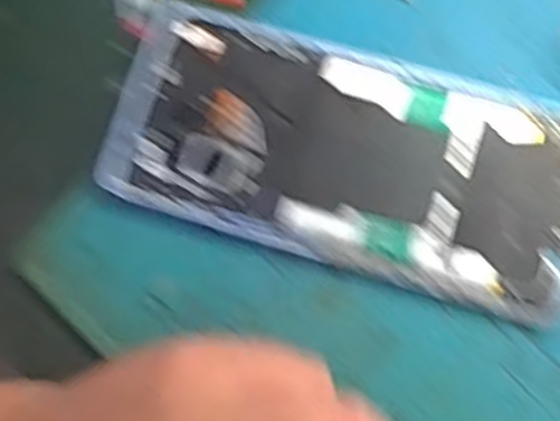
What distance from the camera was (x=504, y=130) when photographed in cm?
27.9

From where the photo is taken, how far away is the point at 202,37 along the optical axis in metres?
0.298

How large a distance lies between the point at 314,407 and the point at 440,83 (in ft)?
0.403

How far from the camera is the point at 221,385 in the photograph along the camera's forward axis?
22.8 cm

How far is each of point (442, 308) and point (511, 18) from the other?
0.108 m

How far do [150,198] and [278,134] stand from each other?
5.0 centimetres

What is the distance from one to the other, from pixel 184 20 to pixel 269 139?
2.15 inches

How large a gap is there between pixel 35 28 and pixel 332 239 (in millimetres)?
140

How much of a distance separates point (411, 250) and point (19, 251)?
5.36 inches

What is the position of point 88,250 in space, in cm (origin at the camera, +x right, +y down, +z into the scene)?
(-6.5, 1.3, 29.2)

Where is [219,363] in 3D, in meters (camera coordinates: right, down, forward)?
(-0.016, 0.042, 0.235)

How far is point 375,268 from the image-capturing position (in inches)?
10.85

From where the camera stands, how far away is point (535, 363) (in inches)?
10.55

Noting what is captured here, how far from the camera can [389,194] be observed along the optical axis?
10.82 inches

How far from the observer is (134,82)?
0.294 metres

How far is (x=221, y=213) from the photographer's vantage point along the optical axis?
284mm

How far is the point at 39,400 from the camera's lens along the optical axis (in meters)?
0.254

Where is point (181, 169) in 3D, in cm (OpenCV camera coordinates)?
(-3.3, -1.5, 28.8)
